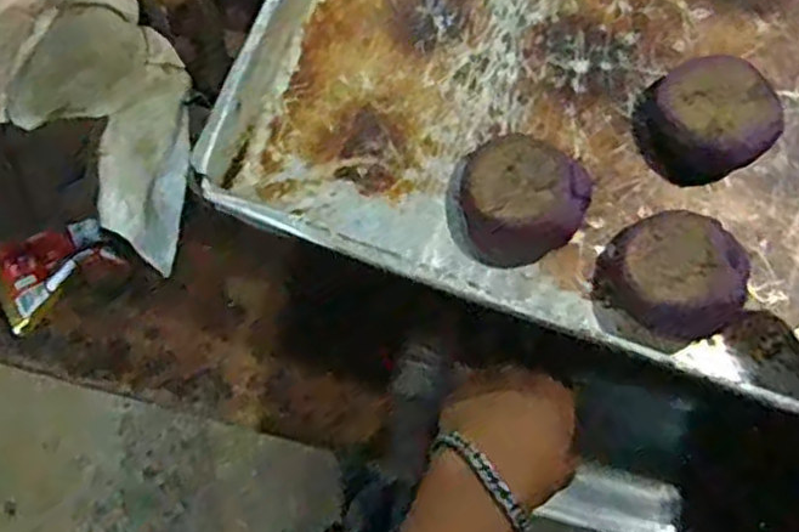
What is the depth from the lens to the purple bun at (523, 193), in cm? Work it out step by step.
Edges: (456, 200), (591, 200)
True size parallel to the image plane ≈ 8.7 cm
Apparent size = 591 - 456 = 135 px
Focal length ≈ 810 px
Distance = focal length · true size / apparent size = 810 · 8.7 / 135 = 52.2 cm
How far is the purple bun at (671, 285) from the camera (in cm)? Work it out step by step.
Edges: (594, 277), (749, 277)
True size parallel to the image plane ≈ 9.6 cm
Apparent size = 749 - 594 = 155 px
Distance = focal length · true size / apparent size = 810 · 9.6 / 155 = 50.2 cm
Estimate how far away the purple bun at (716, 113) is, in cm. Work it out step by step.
Edges: (644, 159), (768, 80)
True size parallel to the image plane ≈ 10.1 cm
Apparent size = √((768 - 644)² + (159 - 80)²) = 147 px
Distance = focal length · true size / apparent size = 810 · 10.1 / 147 = 55.7 cm
